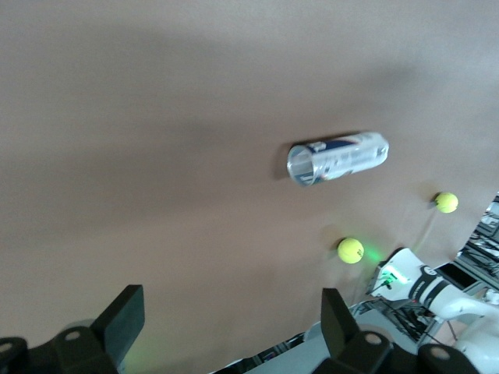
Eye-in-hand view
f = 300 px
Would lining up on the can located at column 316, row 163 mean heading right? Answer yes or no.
yes
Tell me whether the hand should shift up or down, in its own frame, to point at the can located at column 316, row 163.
up
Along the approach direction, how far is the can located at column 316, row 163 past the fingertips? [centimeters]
approximately 39.2 centimeters
